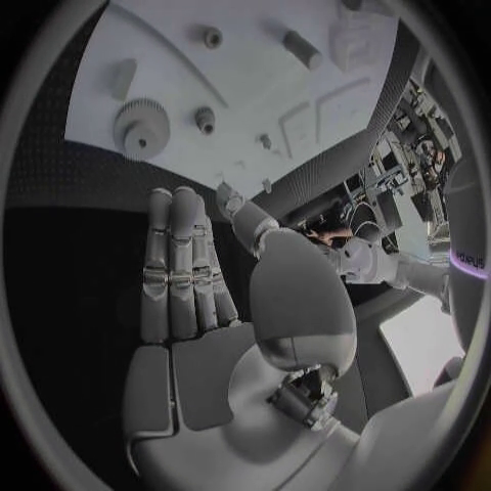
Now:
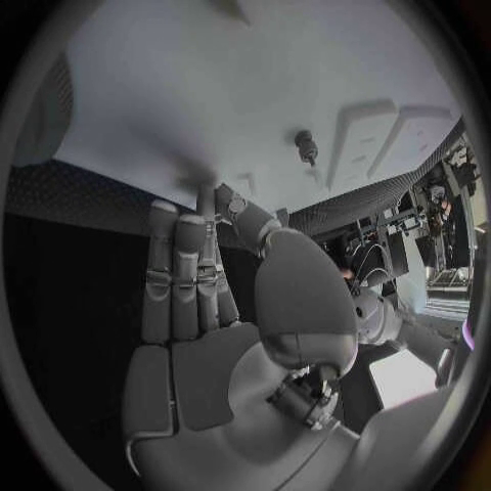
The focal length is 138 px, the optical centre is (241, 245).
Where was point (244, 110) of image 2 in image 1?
[235, 135]
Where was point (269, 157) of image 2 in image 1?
[249, 150]
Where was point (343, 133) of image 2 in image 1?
[284, 128]
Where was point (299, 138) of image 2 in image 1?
[261, 138]
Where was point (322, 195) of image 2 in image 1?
[292, 164]
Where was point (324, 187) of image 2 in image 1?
[289, 159]
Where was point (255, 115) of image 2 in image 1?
[239, 135]
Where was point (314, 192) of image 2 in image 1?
[284, 164]
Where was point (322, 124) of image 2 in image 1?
[271, 128]
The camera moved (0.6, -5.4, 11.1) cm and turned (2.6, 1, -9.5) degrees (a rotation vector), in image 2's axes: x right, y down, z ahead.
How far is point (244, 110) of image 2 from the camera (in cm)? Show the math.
Match in image 1: (235, 135)
Lens distortion: too large to triangulate
Depth by eye ≈ 6.5 cm
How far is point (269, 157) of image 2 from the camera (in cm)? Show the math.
Match in image 1: (249, 150)
Lens distortion: too large to triangulate
Depth by eye ≈ 10.4 cm
